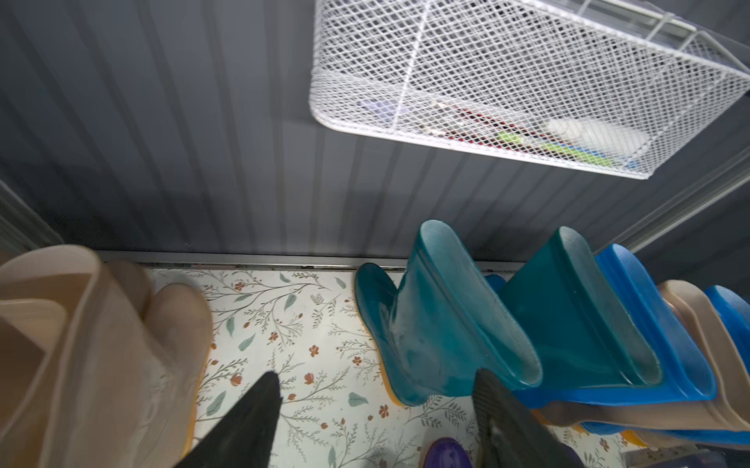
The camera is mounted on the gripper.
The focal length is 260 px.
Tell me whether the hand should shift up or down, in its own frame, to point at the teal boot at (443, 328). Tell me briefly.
You'd move down.
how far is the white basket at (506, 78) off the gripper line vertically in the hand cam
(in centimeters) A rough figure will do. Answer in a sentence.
On the wrist cam picture, the white basket is away from where the fingers aim, vertically, by 10cm up.
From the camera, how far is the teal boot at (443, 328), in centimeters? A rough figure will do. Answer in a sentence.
From where the picture was taken, the teal boot at (443, 328) is about 26cm away.
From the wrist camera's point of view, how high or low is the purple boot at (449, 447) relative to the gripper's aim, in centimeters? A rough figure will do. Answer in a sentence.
In the wrist view, the vertical jog that puts the tool tip in line with the purple boot at (449, 447) is 33cm down.
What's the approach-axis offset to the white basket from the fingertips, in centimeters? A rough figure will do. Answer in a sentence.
The approach depth from the fingertips to the white basket is about 18cm.
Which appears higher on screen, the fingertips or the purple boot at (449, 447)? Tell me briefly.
In the camera image, the fingertips appear higher than the purple boot at (449, 447).
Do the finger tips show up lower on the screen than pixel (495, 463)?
No.
